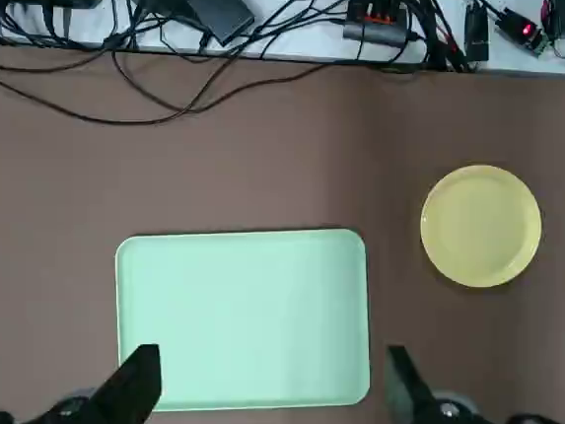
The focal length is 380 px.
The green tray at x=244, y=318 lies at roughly 59 cm from the camera.
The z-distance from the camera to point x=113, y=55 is 62 cm.
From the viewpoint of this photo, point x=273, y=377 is 58 cm away.
